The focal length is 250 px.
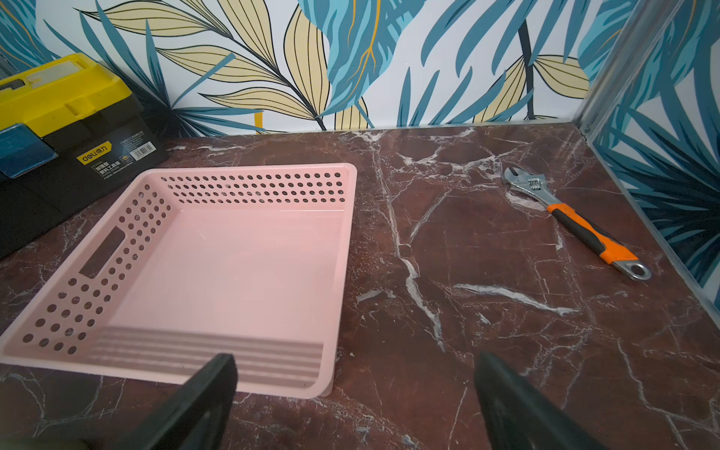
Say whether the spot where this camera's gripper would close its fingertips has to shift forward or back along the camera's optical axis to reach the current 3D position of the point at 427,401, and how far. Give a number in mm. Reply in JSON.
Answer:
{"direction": "forward", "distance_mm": 153}

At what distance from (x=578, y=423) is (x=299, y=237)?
0.355m

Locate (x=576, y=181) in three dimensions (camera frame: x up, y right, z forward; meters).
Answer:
(0.057, 0.343, 0.388)

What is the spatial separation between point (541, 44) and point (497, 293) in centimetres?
41.2

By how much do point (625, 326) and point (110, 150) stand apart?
31.72 inches

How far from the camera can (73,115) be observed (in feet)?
1.348

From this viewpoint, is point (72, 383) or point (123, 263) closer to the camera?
point (72, 383)

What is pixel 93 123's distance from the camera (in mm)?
436

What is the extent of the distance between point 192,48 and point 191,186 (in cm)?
28.0

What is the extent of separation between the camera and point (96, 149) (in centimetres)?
45.9

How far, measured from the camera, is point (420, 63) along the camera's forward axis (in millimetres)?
471

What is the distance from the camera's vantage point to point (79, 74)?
407 mm

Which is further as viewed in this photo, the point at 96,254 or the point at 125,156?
the point at 125,156

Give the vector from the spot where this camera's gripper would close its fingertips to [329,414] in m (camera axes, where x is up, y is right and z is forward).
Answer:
(-0.128, -0.025, 0.156)

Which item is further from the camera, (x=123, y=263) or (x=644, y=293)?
(x=123, y=263)

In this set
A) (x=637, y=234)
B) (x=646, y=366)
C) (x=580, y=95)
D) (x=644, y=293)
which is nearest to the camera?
(x=646, y=366)

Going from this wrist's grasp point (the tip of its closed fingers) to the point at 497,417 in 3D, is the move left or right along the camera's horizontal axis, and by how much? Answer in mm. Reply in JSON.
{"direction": "right", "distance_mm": 47}

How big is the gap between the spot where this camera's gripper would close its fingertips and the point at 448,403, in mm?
210

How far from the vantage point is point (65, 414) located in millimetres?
280

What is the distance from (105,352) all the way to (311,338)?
0.860 ft

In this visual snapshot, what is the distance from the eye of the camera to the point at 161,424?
63 millimetres

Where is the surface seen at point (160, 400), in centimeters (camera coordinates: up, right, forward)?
(-18.3, -21.2, 27.7)

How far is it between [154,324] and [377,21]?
0.547 meters

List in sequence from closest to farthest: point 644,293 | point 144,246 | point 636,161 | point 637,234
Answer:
point 644,293 → point 637,234 → point 144,246 → point 636,161

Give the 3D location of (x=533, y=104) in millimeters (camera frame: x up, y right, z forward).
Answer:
(217, 356, 500)

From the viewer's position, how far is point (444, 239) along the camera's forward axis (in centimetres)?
35.5

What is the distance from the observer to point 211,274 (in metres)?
0.363
